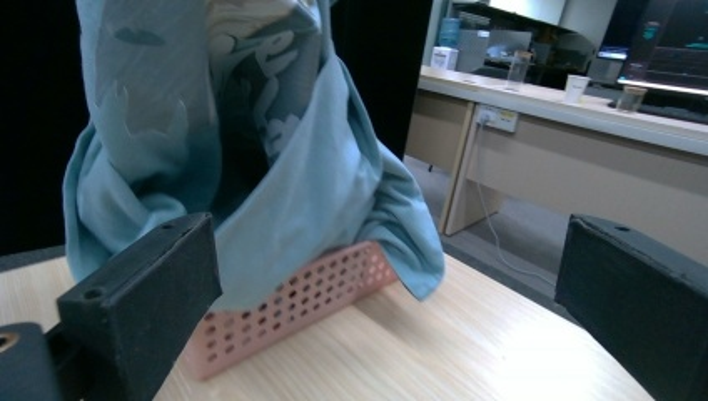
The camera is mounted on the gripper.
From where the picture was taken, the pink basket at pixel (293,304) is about 33 cm away.
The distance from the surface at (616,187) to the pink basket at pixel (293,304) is 141 cm.
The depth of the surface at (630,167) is 127 cm.
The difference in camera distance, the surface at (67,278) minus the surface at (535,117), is -106 cm.
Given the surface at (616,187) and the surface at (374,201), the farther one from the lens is the surface at (616,187).
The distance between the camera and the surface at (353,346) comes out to 35 cm.
